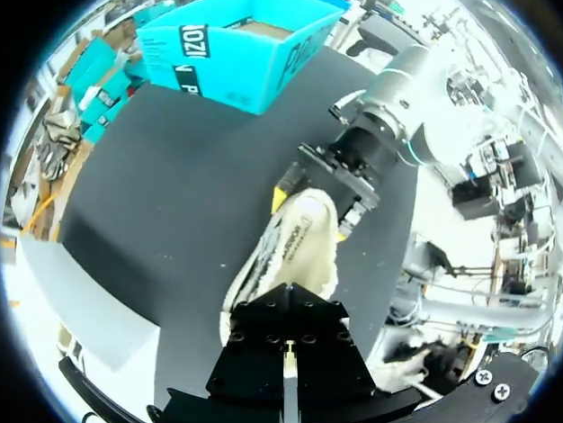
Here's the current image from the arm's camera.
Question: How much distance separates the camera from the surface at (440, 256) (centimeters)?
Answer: 78.9 cm.

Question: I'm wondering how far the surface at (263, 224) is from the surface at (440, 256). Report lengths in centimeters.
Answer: 109.7 cm.

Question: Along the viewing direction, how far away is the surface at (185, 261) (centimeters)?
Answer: 23.5 cm.

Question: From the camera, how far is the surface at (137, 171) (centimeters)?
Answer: 23.8 cm.

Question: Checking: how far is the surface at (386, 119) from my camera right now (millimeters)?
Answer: 198 mm.

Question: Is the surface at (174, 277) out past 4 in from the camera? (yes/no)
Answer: Yes.

